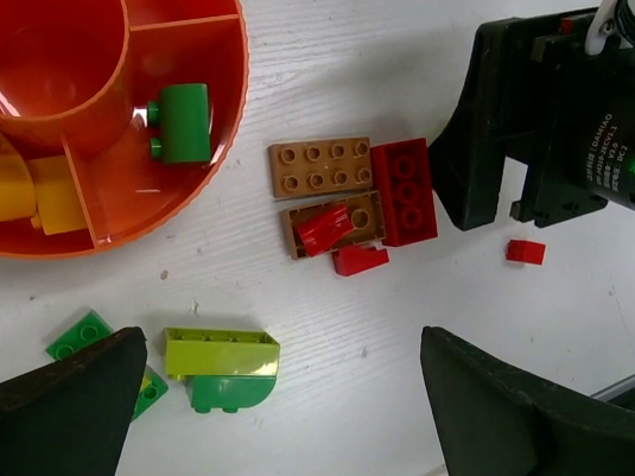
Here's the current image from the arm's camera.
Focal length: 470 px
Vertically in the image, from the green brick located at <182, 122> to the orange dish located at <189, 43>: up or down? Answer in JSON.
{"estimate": "up"}
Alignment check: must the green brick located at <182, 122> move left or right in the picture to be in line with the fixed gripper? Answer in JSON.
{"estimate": "right"}
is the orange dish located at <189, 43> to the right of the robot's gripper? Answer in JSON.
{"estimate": false}
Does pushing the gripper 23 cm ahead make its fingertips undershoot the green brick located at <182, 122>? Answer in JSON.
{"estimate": false}
